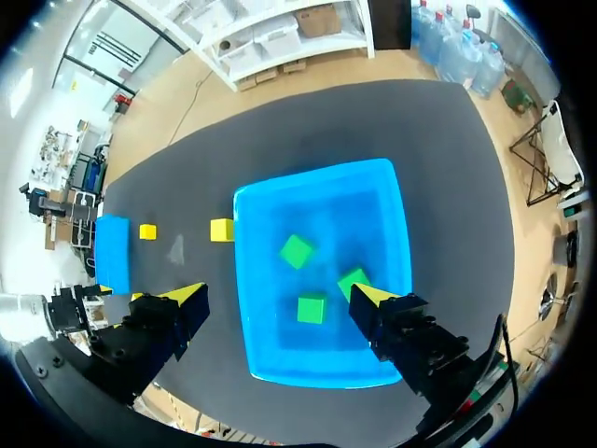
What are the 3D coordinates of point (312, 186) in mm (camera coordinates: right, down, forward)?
(27, -32, 199)

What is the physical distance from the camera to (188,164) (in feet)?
1.19

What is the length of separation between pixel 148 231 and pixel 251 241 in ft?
0.98

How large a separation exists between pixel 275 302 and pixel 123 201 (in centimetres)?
60.1

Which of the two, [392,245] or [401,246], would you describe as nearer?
[401,246]

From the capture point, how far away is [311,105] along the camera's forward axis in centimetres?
27.8

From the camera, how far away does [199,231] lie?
32.7cm

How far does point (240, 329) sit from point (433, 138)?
0.40m

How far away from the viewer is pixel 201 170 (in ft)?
1.14

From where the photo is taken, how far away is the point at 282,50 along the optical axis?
1.00m

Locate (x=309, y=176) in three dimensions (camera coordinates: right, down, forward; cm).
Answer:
(2.2, -3.9, 18.7)

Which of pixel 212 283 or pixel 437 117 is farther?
pixel 212 283

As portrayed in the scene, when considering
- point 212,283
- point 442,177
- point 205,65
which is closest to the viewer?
point 442,177

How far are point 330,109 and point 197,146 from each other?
27.2 cm

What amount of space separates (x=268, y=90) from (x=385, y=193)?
1.43 metres

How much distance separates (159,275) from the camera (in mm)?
361

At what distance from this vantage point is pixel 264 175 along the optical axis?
0.953ft

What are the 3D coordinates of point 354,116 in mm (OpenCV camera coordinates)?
(100, -149, 249)

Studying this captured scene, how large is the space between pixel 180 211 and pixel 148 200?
15.5cm

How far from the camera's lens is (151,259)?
0.38 m

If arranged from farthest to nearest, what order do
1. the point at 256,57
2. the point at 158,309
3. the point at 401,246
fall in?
the point at 256,57 > the point at 401,246 > the point at 158,309

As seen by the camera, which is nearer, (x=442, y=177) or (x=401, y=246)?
(x=401, y=246)

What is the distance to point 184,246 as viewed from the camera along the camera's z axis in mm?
338
